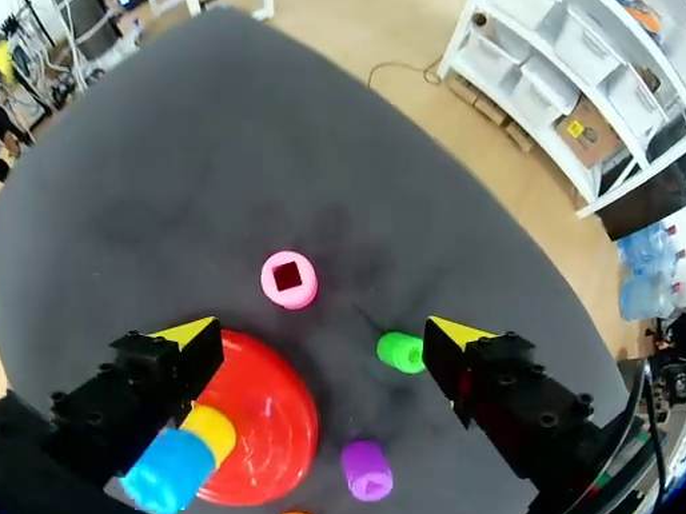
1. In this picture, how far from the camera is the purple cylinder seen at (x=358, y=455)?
0.165 m
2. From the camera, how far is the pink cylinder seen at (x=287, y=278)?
0.181 m
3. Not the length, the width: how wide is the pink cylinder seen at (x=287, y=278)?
0.036 m
